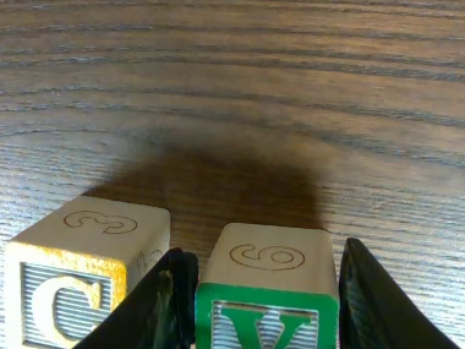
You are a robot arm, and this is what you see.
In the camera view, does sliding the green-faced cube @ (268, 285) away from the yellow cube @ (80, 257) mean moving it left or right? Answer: Right
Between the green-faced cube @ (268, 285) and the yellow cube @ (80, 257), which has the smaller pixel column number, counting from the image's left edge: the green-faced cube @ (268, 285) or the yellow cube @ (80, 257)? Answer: The yellow cube
